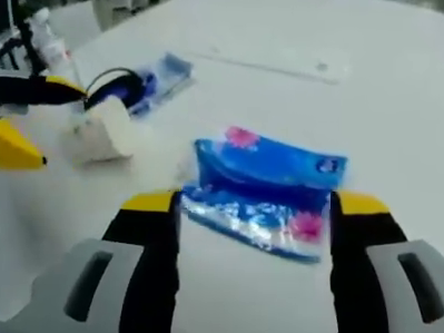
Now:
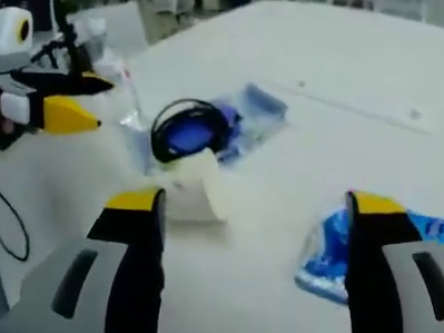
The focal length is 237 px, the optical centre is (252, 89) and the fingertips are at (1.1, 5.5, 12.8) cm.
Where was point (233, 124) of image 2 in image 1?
[146, 83]
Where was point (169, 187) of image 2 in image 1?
[74, 130]
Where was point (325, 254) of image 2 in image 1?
[201, 180]
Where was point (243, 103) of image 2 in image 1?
[160, 69]
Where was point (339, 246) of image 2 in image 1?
[215, 174]
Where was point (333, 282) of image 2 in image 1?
[212, 208]
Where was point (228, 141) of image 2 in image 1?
[142, 98]
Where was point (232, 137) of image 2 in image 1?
[145, 95]
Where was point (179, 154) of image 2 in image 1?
[91, 105]
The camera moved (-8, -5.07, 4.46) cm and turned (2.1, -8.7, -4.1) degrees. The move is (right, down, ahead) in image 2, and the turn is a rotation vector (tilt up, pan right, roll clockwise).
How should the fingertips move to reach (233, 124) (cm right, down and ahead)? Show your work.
Match in image 1: (146, 83)
Lens distortion: too large to triangulate
Depth ≈ 29.9 cm
Right of the camera = (x − centre x) × depth / focal length = (233 − 252) × 29.9 / 237 = -2.4 cm
Down from the camera = (y − centre y) × depth / focal length = (124 − 89) × 29.9 / 237 = 4.4 cm
Offset = (right, down, depth) − fingertips = (-2.4, 4.4, 29.9) − (1.1, 5.5, 12.8) = (-3.5, -1.1, 17.1) cm
Between the fingers? no
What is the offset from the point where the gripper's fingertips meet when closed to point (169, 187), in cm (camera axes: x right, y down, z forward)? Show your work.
Match in image 1: (74, 130)
Lens distortion: too large to triangulate
Depth ≈ 18.5 cm
Right of the camera ≈ -7.2 cm
Down from the camera ≈ 8.6 cm
Offset = (right, down, depth) − fingertips = (-7.2, 8.6, 18.5) − (1.1, 5.5, 12.8) = (-8.3, 3.1, 5.7) cm
Between the fingers? no
